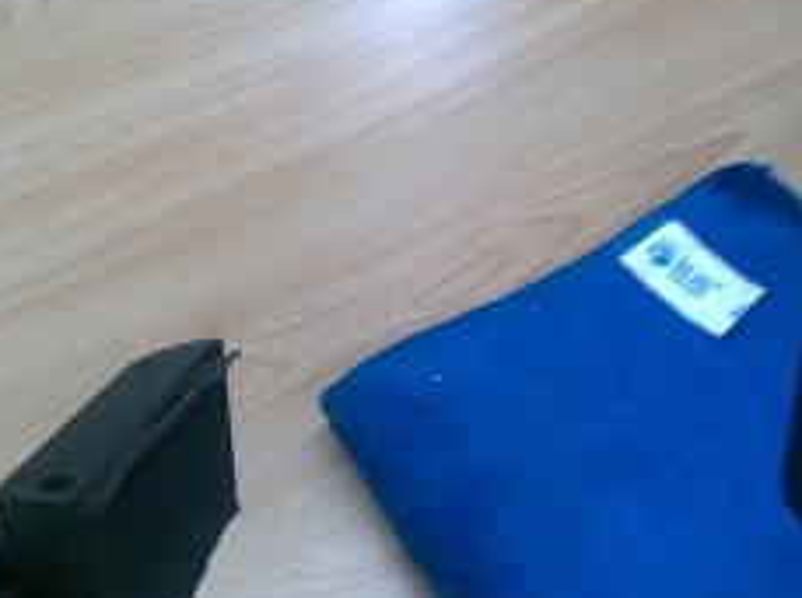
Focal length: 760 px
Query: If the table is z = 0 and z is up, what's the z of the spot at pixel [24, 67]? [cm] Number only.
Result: 0
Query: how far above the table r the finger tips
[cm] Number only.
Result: 8
